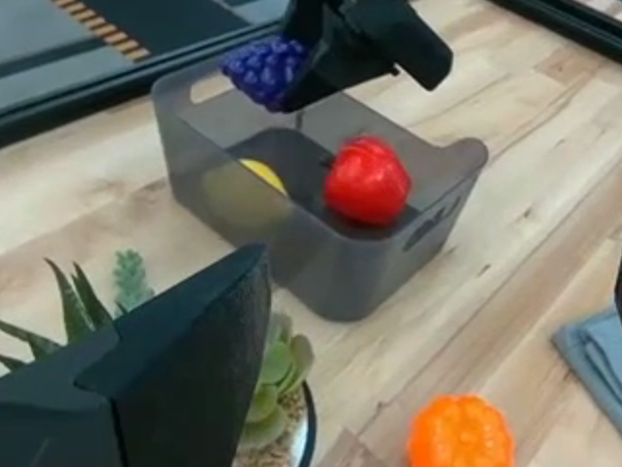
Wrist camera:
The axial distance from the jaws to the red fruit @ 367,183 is 29 cm.
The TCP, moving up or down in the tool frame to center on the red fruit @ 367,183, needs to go 10 cm down.
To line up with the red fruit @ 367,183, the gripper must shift left.
